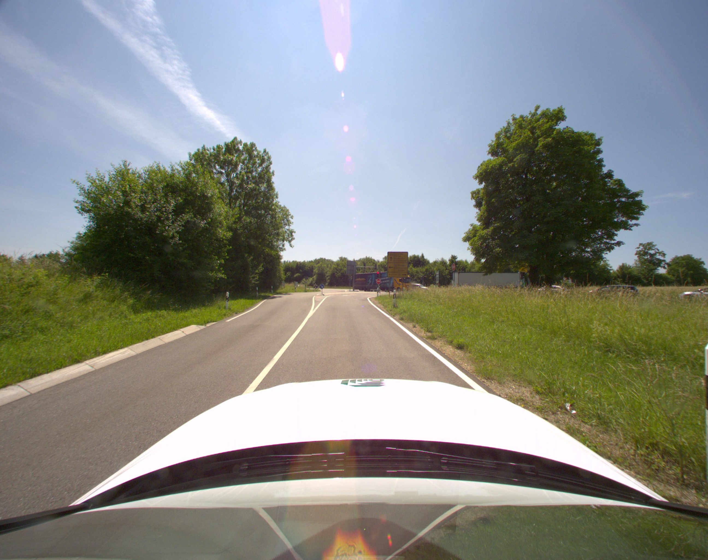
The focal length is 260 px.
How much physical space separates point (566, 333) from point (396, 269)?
19.7 metres

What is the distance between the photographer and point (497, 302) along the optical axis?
1133 centimetres

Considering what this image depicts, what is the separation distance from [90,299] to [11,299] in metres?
2.83

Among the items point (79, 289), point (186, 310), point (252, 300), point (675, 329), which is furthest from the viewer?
point (252, 300)

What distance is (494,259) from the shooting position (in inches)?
797

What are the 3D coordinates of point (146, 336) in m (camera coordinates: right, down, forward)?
(-5.39, 1.45, 6.72)

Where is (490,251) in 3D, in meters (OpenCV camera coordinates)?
(9.73, -1.92, 19.61)

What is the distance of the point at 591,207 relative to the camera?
54.7 feet

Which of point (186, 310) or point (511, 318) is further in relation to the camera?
point (186, 310)

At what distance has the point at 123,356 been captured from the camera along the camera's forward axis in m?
5.47

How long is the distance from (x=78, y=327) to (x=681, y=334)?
14.5 meters

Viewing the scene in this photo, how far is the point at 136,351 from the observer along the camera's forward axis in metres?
5.88

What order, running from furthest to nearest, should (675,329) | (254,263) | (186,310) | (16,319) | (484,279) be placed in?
(484,279) → (254,263) → (186,310) → (16,319) → (675,329)

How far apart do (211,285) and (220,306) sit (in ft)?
30.8

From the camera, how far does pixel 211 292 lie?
21553mm

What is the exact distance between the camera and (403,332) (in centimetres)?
773

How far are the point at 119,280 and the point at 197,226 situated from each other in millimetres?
4579

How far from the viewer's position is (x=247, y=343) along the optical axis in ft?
21.4

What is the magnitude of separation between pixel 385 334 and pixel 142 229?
1440 cm

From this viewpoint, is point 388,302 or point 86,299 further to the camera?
point 388,302

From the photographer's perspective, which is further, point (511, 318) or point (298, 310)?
point (298, 310)

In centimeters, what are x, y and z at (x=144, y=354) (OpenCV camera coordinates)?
(-467, 163, 577)

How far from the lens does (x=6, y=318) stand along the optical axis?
6.68 meters
